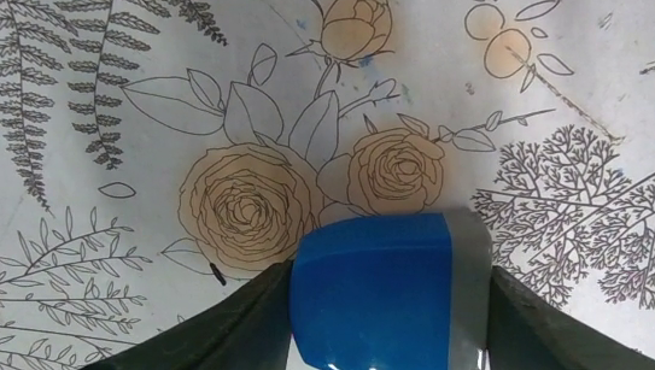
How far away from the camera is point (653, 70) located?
5.05 inches

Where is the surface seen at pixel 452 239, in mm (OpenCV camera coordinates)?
(31, 13, 124)

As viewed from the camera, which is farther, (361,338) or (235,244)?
(235,244)

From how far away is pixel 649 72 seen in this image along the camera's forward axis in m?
0.129

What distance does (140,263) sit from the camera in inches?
6.09

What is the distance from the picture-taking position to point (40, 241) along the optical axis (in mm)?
154

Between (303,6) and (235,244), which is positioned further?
(235,244)

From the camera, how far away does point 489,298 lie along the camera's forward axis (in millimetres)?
123

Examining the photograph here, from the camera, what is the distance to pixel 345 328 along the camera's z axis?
12.9cm

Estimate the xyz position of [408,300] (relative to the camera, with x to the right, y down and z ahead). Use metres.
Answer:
(0.020, 0.029, 0.125)

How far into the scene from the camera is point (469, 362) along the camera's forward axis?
0.129 m

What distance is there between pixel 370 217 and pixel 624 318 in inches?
3.52

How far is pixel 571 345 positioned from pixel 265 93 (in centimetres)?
9.4

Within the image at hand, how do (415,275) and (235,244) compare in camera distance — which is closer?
(415,275)

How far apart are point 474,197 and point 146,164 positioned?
0.089 meters

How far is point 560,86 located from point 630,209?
4.4 centimetres

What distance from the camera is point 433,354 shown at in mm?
127

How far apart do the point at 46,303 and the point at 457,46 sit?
5.40 inches

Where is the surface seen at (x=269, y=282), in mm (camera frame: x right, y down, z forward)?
(-13, 24, 127)

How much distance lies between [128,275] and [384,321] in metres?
0.077

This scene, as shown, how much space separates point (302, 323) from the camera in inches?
5.19
